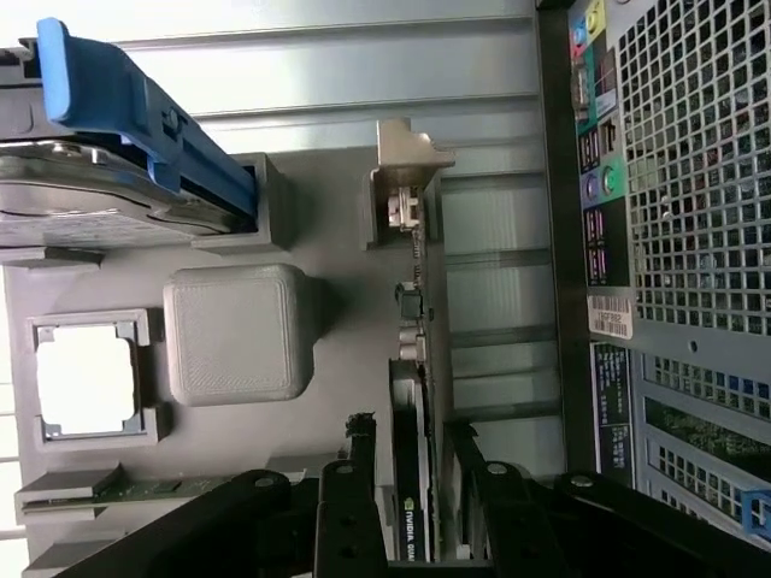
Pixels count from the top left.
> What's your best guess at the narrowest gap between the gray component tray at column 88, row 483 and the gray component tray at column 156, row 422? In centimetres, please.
1.0
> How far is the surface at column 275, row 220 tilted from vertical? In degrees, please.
4
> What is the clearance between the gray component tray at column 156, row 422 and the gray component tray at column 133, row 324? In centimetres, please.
3.0
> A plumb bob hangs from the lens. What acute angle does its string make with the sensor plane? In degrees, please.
89
